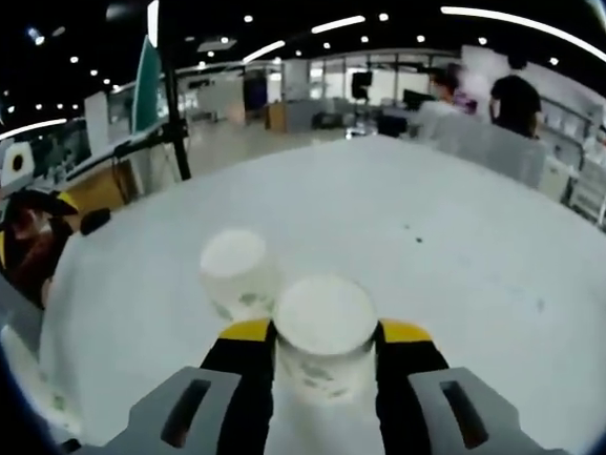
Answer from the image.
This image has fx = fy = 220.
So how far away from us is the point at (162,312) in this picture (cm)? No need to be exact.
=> 19
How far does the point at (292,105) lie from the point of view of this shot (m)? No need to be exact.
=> 4.46
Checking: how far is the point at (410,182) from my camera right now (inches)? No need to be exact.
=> 17
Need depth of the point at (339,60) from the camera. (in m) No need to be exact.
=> 4.33
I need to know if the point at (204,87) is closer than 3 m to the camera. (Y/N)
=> N
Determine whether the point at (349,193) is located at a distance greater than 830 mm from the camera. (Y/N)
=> N
